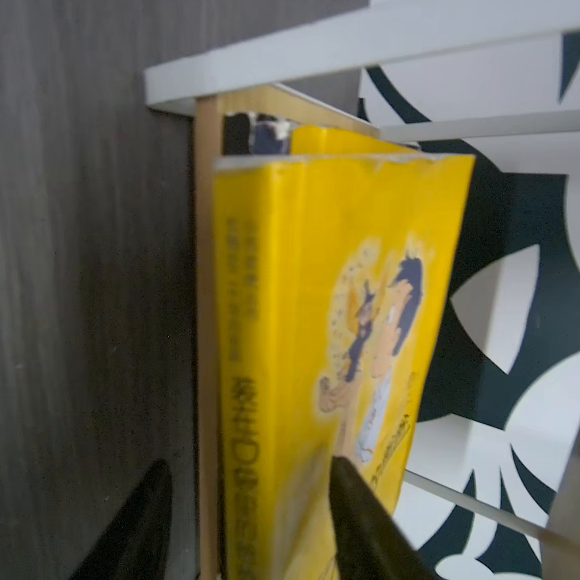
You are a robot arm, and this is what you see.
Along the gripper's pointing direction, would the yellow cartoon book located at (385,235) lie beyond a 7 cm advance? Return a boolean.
false

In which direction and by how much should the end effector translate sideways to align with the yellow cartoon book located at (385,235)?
right 0.04 m

